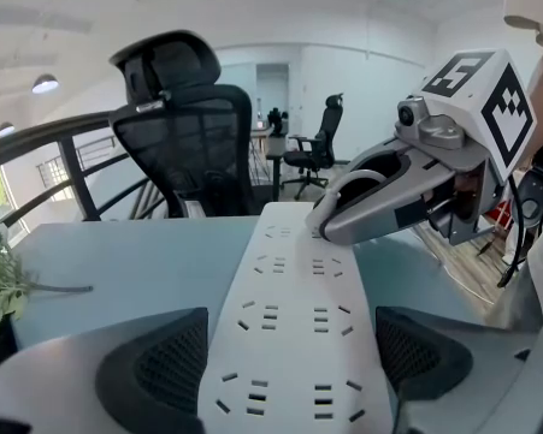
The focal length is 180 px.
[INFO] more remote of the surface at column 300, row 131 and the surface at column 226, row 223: The surface at column 300, row 131
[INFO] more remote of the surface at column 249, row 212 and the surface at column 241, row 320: The surface at column 249, row 212
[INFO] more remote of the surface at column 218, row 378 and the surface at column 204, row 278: The surface at column 204, row 278
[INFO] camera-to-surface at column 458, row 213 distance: 10 cm
